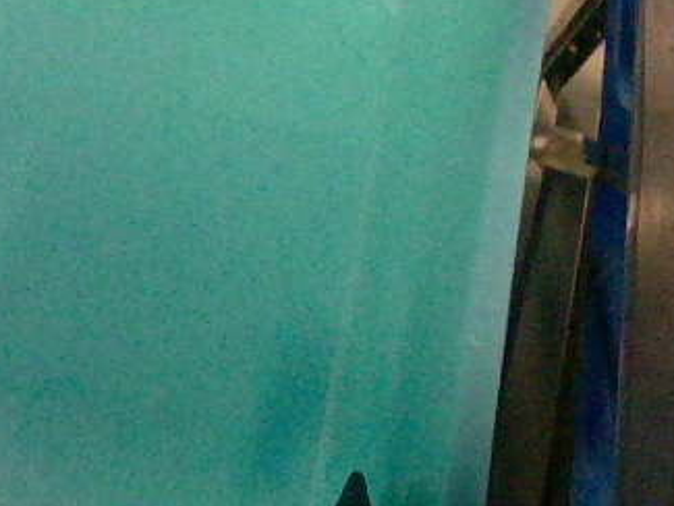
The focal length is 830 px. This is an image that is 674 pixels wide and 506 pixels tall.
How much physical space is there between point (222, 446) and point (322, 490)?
0.073 feet

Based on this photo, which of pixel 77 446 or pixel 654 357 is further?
pixel 654 357

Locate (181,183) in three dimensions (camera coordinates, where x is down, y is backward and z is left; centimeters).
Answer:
(-1.6, -19.2, 3.6)

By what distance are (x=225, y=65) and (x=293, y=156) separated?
0.095 feet

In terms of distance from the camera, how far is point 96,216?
0.187 meters

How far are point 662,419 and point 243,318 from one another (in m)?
0.186

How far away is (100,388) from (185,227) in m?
0.041

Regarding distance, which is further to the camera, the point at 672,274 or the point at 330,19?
the point at 672,274

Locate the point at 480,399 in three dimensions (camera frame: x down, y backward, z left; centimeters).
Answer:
(1.5, -8.2, -1.4)

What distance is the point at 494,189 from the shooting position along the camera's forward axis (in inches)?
3.27

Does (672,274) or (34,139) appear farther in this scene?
(672,274)

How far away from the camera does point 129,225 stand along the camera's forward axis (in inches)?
7.35

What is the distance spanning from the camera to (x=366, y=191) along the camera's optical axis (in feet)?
0.641

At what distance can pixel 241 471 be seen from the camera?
0.167 metres

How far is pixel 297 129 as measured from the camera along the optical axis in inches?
7.83

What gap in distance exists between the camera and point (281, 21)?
8.17 inches

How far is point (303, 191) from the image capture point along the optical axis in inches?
7.62

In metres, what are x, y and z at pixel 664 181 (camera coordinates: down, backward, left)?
(-0.031, -0.365, -0.142)

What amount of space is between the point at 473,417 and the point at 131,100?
142 millimetres

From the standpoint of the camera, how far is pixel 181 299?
0.594 feet

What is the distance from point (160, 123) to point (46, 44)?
0.113 ft
